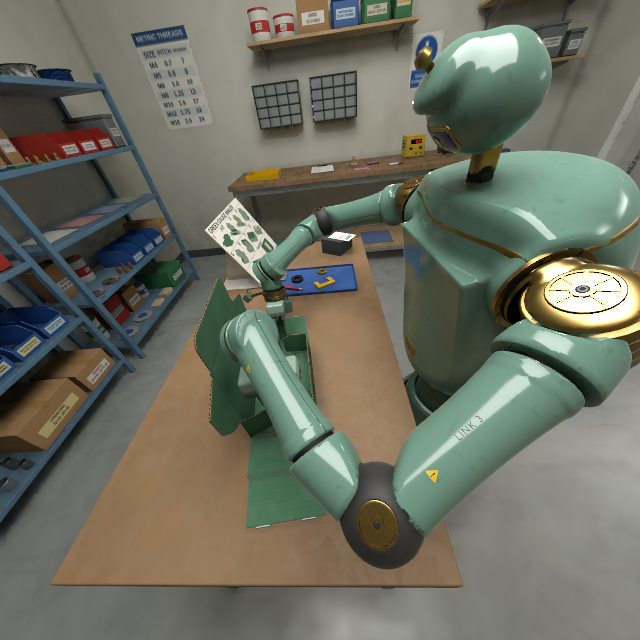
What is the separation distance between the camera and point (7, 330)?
4.222 feet

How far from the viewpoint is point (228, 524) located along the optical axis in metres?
0.46

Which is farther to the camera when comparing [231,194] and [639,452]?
[231,194]

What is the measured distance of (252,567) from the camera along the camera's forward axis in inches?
16.15

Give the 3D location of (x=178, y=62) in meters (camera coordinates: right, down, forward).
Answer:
(-1.222, -2.224, 2.140)

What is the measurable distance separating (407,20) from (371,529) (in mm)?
2924

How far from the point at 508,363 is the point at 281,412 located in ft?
0.86

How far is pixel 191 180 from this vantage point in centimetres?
273.9

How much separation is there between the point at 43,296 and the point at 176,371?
1.66 meters

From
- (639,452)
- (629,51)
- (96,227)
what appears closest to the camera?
(639,452)

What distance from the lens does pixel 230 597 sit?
0.94m

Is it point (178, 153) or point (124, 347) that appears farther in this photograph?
point (178, 153)

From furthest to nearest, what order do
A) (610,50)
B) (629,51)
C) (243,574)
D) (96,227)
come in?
(610,50) > (629,51) > (96,227) > (243,574)

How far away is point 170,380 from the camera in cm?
73.0

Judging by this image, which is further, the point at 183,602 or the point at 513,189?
the point at 183,602

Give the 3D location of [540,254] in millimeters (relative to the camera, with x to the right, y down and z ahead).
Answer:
(262, -78, 294)

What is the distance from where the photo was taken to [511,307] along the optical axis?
34.0 cm

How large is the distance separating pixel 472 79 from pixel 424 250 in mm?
242

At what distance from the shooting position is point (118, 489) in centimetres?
52.1

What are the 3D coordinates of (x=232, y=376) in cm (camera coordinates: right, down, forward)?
(-18.3, 11.8, 51.9)

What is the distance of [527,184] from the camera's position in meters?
0.35

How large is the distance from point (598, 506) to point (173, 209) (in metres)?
4.04

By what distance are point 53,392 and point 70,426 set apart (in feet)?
0.71
